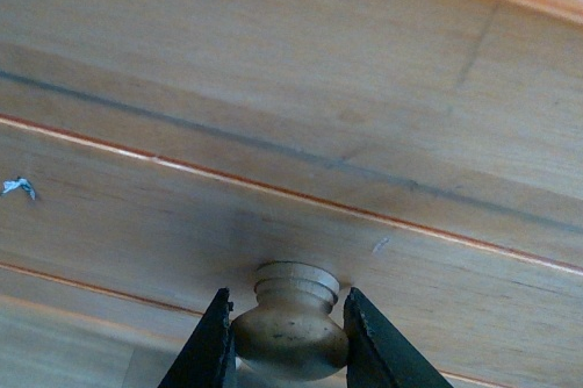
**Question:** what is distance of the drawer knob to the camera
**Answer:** 84 millimetres

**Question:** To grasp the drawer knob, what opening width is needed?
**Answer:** 19 millimetres

